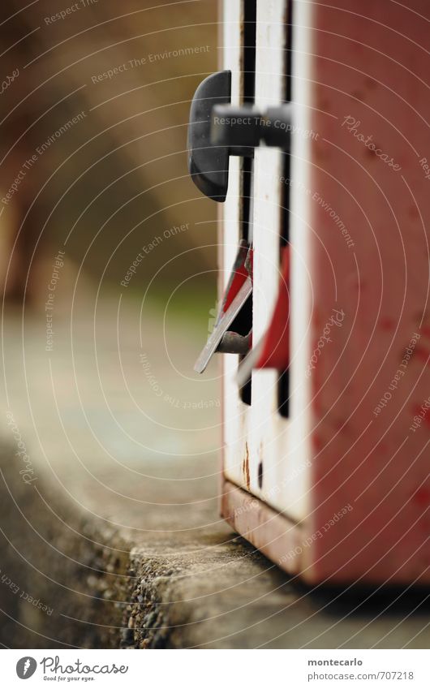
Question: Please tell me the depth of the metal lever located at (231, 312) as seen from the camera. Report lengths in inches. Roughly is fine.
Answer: 12 inches.

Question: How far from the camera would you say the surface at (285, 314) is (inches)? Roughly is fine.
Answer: 11 inches.

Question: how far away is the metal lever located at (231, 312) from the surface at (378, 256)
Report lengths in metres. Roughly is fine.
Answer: 0.05 metres.

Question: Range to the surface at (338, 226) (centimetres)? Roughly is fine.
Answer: 26 centimetres.

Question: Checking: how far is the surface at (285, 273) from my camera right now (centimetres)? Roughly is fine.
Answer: 27 centimetres.

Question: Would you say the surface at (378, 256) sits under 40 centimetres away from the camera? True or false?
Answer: True.

